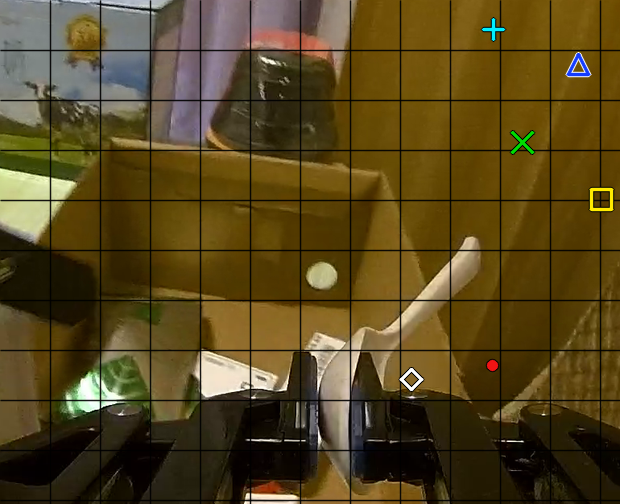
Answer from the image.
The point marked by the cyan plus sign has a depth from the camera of 27.6 inches.
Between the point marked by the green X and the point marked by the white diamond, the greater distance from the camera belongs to the point marked by the green X.
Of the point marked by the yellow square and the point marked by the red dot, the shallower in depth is the point marked by the yellow square.
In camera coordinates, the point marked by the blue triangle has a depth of 28.4 inches.
